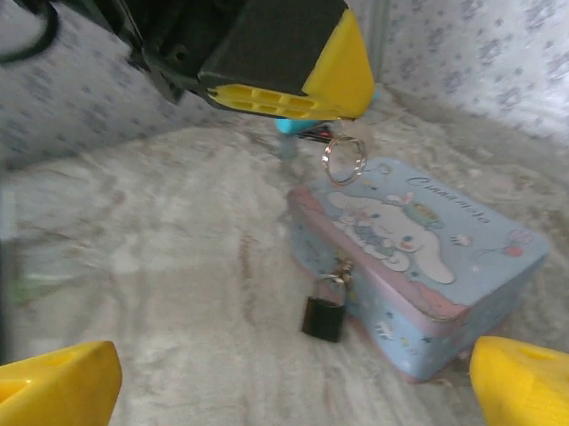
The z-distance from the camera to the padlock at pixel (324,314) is 283 millimetres.
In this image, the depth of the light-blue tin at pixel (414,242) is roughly 270 millimetres.
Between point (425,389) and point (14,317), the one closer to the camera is point (425,389).
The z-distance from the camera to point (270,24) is 127 millimetres.
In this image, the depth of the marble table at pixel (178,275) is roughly 353 millimetres.
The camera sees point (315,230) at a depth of 299 millimetres.
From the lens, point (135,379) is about 268 millimetres away.
